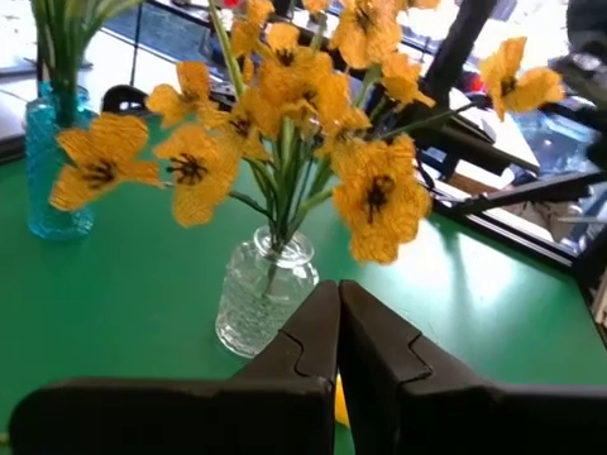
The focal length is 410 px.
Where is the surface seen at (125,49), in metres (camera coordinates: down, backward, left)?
(-1.624, -3.683, 1.626)

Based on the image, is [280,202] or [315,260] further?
[315,260]

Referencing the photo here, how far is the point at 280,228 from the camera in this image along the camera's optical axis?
277 millimetres

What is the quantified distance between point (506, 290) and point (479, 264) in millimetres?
55

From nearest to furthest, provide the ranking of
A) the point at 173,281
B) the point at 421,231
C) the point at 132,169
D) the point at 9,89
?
the point at 132,169
the point at 173,281
the point at 421,231
the point at 9,89

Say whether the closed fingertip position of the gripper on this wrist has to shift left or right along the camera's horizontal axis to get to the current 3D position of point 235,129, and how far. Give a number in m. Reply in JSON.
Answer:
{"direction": "left", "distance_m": 0.033}

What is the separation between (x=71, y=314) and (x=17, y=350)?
0.05m

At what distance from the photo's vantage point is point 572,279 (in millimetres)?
695

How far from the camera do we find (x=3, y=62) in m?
2.97

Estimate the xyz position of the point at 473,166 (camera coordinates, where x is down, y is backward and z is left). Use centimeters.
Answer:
(-16.2, -110.2, -45.0)

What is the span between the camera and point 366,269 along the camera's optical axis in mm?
512

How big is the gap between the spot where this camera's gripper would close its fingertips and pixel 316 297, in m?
0.02

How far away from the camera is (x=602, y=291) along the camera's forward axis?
0.64 m

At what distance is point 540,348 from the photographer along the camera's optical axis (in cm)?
49.8

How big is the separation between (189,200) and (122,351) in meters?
0.22

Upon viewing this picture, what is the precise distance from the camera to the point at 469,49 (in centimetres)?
57.7

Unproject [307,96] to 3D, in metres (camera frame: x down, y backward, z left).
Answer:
(-0.052, -0.163, -0.002)

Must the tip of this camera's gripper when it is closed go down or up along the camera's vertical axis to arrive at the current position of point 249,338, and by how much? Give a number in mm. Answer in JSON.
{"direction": "down", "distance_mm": 68}

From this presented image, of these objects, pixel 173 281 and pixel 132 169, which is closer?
pixel 132 169

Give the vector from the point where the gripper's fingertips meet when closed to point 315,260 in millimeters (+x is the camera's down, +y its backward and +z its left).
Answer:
(20, -382, -8)

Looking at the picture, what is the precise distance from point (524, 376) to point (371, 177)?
1.422 ft

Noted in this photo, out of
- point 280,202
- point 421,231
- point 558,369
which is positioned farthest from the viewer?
point 421,231

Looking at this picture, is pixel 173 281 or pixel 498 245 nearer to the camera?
pixel 173 281

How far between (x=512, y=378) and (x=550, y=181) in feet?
1.26

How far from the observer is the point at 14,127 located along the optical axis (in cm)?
234.5

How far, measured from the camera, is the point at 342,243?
0.55 metres

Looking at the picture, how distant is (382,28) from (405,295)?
0.38 m
